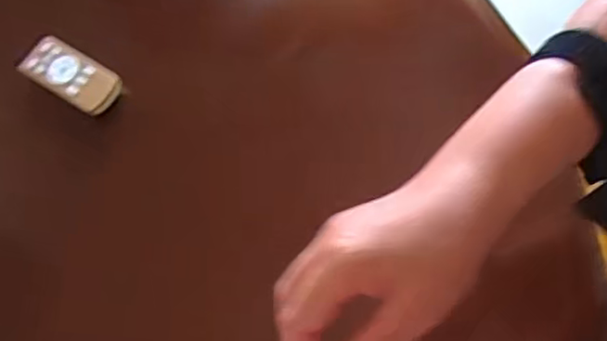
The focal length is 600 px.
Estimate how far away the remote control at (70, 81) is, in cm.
62.0
